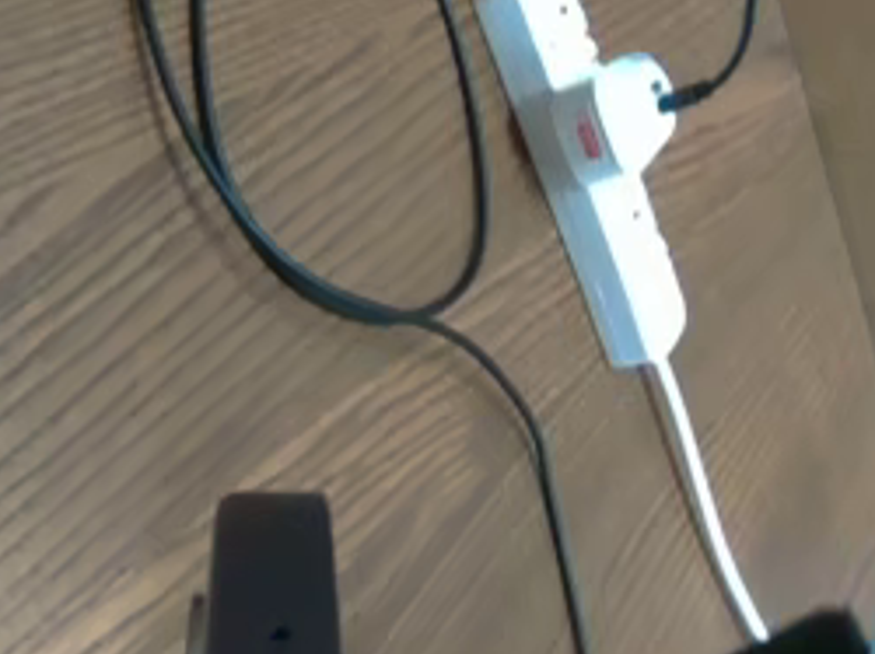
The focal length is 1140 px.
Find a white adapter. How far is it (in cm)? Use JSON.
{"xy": [582, 99], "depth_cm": 52.4}
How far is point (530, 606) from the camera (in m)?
0.533
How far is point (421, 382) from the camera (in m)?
0.487
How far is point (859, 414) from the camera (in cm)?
87.2
